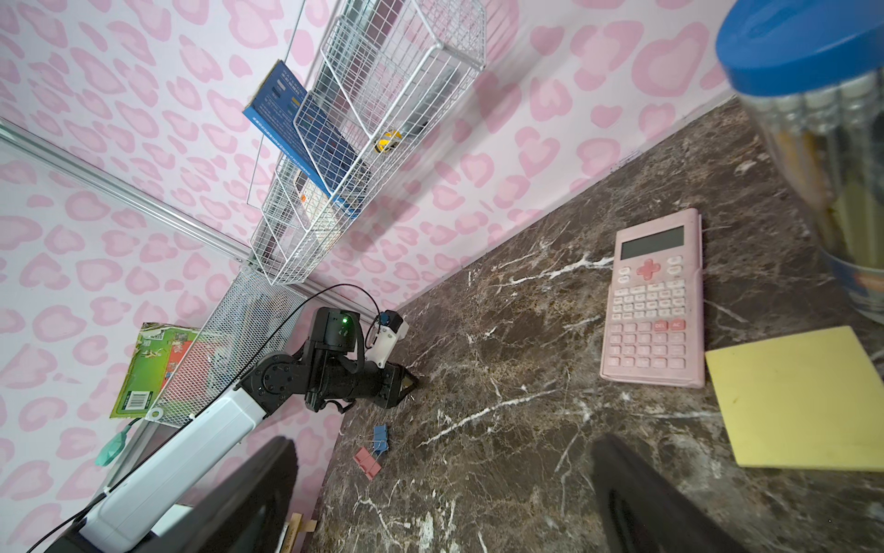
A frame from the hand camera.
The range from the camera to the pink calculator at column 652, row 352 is 27 cm.
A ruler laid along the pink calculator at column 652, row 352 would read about 16 cm.
